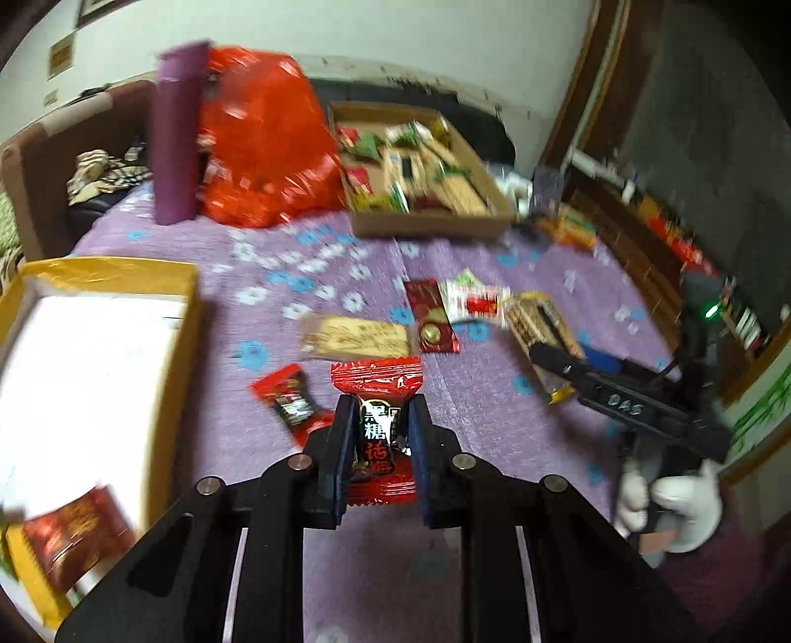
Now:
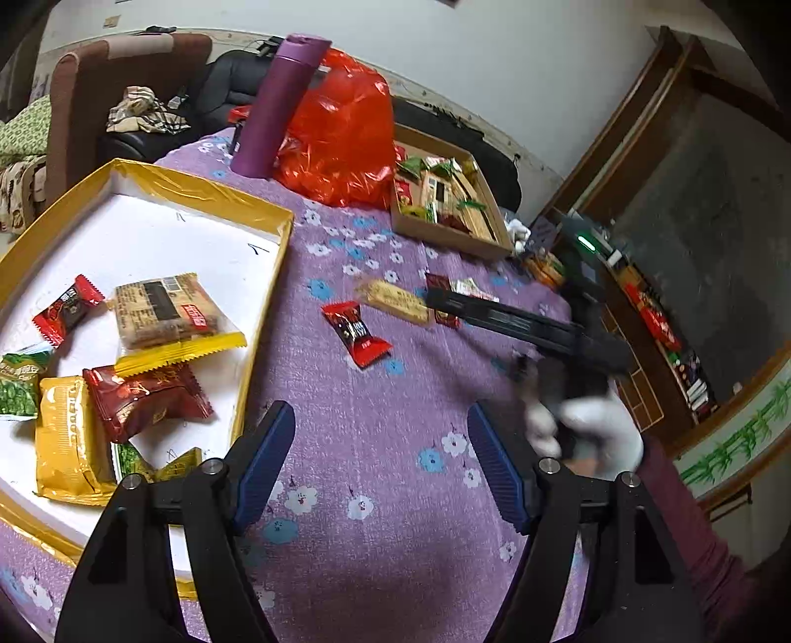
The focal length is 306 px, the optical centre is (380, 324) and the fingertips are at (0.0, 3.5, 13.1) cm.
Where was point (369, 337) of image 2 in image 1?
[320, 415]
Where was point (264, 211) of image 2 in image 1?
[166, 273]
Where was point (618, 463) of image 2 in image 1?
[692, 534]
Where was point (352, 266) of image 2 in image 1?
[296, 305]
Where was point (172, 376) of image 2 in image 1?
[88, 522]
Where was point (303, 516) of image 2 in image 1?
out of view
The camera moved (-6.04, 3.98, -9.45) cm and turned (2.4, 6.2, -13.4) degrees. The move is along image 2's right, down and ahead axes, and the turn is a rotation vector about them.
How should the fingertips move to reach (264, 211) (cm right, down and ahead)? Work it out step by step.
In image 1: (166, 273)
Lens distortion: too large to triangulate
Depth ≈ 27.5 cm
Right of the camera ≈ -11.6 cm
Down from the camera ≈ -11.3 cm
From the fingertips = (right, down, depth) - fingertips = (-11.6, -11.3, 27.5) - (0.0, 3.5, 13.1) = (-11.6, -14.8, 14.4) cm
Would closing now pinch that exact spot? no
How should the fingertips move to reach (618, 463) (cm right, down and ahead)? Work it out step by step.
In image 1: (692, 534)
Lens distortion: too large to triangulate
Depth ≈ 16.0 cm
Right of the camera ≈ 17.9 cm
Down from the camera ≈ 10.5 cm
From the fingertips = (right, down, depth) - fingertips = (17.9, 10.5, 16.0) - (0.0, 3.5, 13.1) = (17.9, 7.0, 2.9) cm
Would closing now pinch that exact spot? no
